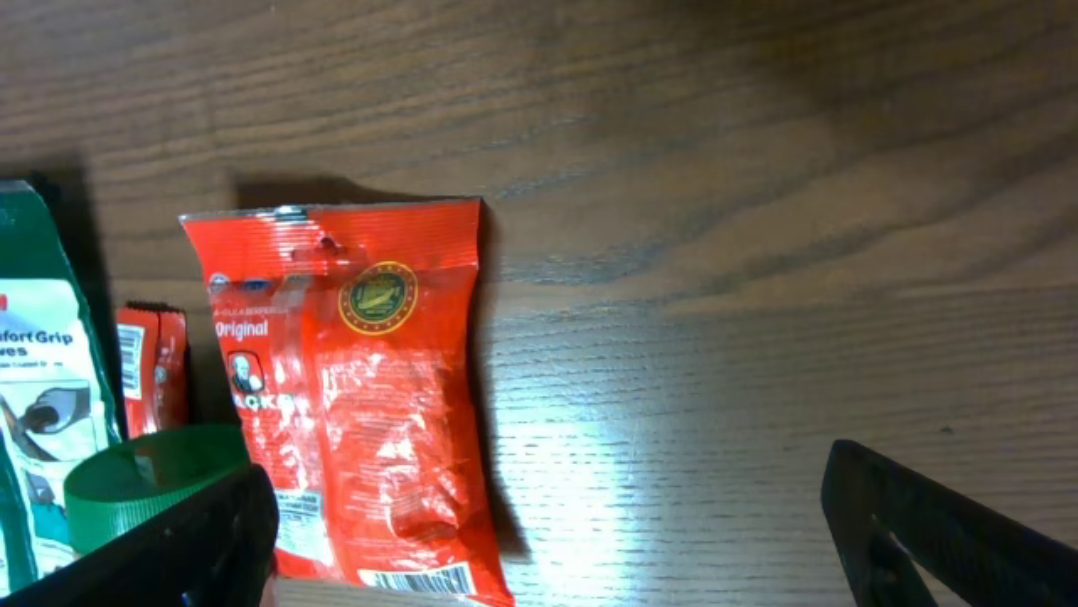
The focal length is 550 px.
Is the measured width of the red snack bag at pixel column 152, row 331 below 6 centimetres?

yes

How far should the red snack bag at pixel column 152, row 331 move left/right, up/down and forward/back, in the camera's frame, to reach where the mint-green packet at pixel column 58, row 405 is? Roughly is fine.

5 centimetres left; 3 centimetres down; 1 centimetre forward

